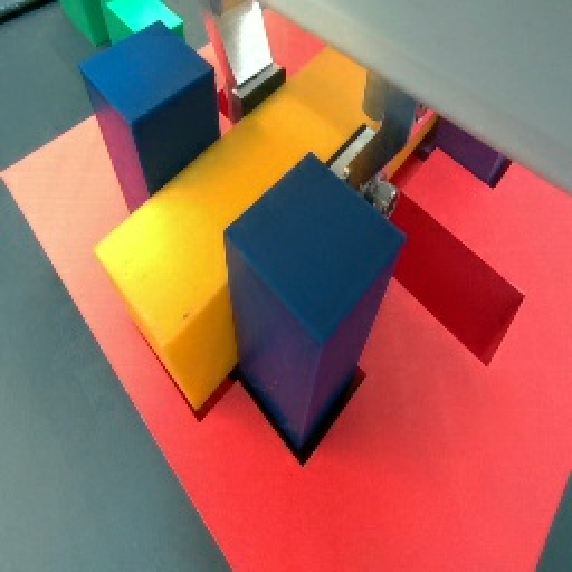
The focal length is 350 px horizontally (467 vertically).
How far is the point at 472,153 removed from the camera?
0.166 m

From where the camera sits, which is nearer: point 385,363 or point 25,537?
point 385,363

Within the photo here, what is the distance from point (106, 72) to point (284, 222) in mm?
69

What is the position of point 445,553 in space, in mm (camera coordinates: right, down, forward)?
(49, 59, 101)

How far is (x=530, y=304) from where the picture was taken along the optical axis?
0.139 metres

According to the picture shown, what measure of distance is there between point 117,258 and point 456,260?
0.459 feet

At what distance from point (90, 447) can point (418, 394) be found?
14.7 cm

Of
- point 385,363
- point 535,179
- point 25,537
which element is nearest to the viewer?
point 385,363

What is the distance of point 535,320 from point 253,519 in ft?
0.395

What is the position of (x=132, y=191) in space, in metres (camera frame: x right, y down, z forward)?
(-0.053, -0.026, 0.125)

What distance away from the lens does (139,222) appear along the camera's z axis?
4.15 inches

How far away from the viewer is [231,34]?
119 mm

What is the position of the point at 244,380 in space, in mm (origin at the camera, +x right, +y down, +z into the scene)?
(-15, 30, 145)

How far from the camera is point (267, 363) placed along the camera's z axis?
0.319 ft

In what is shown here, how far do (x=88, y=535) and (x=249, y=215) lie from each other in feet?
0.449

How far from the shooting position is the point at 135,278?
0.096m

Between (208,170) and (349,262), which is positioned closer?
(349,262)

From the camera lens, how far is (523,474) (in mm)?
111

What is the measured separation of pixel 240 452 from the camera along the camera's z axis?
0.111m

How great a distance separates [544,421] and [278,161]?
11.2cm

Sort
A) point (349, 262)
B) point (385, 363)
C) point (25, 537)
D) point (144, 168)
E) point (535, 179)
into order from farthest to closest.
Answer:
1. point (535, 179)
2. point (25, 537)
3. point (385, 363)
4. point (144, 168)
5. point (349, 262)

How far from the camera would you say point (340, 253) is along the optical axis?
7.6cm

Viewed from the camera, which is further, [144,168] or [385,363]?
[385,363]
